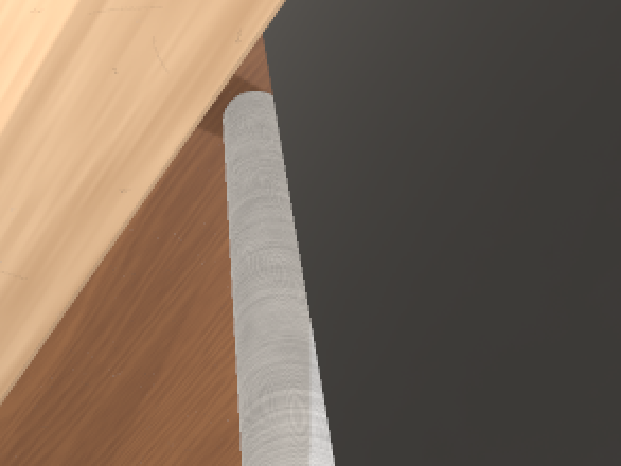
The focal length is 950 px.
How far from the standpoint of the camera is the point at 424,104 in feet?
2.337

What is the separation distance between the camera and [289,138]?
3.034 ft

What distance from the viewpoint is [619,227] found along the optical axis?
476mm

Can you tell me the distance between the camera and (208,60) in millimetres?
302

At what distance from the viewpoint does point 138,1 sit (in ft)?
0.948
